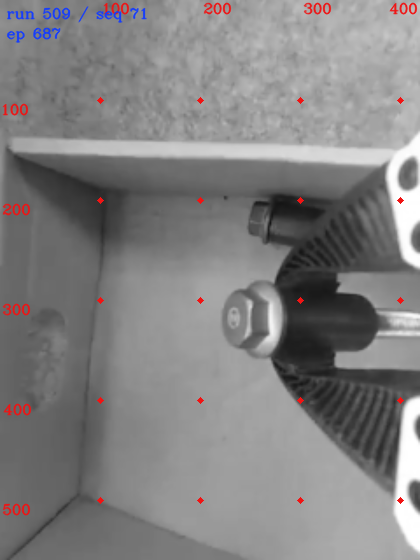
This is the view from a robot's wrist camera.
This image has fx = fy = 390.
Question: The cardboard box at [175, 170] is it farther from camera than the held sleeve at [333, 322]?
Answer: yes

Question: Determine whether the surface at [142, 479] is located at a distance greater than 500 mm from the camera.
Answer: no

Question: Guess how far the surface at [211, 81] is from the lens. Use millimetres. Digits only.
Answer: 185

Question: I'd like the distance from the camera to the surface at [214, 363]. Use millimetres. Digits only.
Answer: 193

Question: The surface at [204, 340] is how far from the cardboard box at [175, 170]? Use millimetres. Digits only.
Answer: 88

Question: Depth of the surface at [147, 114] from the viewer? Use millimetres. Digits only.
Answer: 196

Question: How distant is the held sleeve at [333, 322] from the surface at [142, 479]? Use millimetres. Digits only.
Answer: 154

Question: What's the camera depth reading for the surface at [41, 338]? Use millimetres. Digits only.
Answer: 214

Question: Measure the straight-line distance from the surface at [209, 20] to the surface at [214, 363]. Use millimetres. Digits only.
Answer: 162

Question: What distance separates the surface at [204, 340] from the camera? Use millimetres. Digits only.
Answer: 194

